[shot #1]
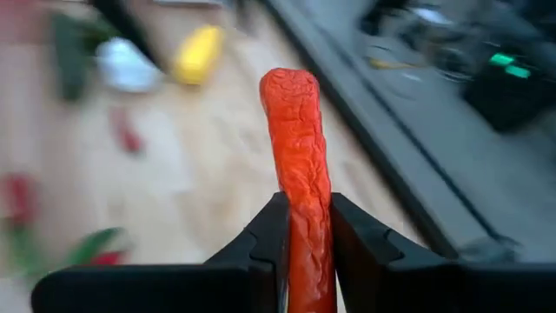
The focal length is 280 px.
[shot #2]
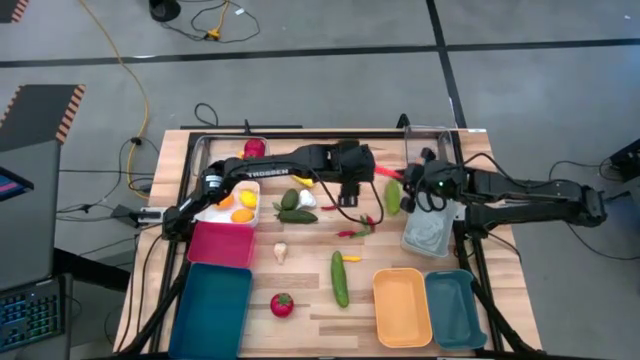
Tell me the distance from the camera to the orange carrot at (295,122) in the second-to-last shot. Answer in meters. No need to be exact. 0.1 meters
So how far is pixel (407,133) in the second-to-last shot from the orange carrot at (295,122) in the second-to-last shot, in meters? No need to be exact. 1.9 meters
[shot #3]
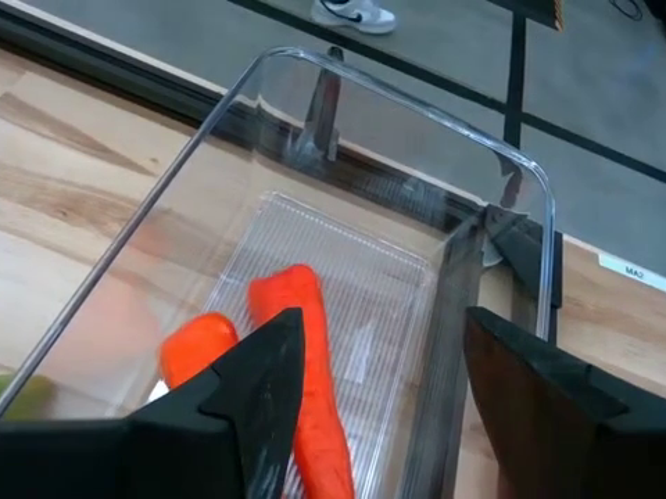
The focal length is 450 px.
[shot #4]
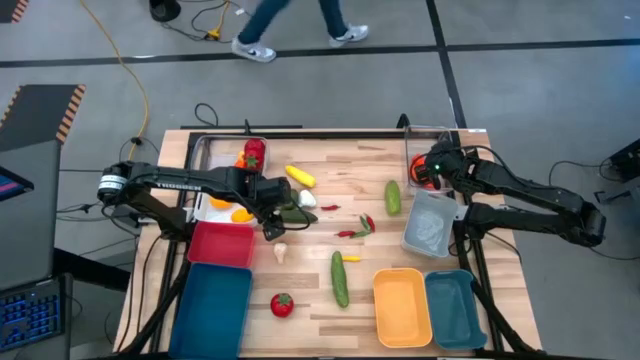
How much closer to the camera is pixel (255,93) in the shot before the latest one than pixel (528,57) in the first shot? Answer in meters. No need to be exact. 1.8 meters
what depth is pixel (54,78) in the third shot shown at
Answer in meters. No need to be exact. 0.3 meters
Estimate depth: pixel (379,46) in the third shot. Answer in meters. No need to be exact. 1.7 meters
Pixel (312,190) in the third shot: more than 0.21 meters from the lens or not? yes
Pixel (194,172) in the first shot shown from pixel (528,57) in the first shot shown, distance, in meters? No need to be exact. 2.6 meters
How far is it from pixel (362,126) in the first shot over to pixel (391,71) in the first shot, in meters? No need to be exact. 2.1 meters
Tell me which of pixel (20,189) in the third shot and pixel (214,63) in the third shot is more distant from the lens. pixel (214,63) in the third shot
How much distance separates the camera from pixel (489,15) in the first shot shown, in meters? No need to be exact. 2.2 meters
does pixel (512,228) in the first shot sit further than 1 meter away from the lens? yes
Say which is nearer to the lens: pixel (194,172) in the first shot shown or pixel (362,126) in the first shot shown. pixel (194,172) in the first shot shown
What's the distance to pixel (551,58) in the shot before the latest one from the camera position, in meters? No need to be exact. 2.0 meters
